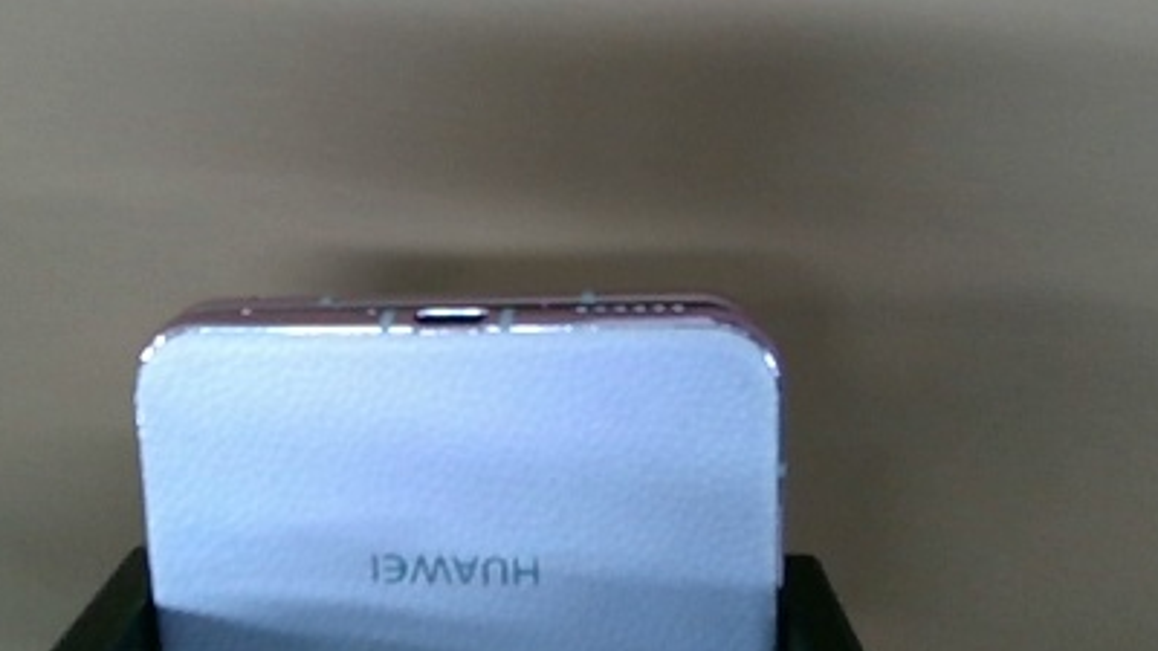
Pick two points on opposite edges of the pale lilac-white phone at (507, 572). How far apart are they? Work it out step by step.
True size ≈ 7.1 cm
Edges: (151, 572), (777, 572)
Size in the image = 777 - 151 = 626 px
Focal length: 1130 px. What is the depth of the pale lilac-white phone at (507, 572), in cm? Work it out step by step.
Depth = focal length * true size / size in the image = 1130 * 7.1 / 626 = 12.8 cm
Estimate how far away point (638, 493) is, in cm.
12.4
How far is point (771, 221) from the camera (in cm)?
18.8
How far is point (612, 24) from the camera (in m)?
0.18
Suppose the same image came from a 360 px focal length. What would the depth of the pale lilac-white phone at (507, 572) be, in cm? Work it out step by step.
Depth = focal length * true size / size in the image = 360 * 7.1 / 626 = 4.1 cm
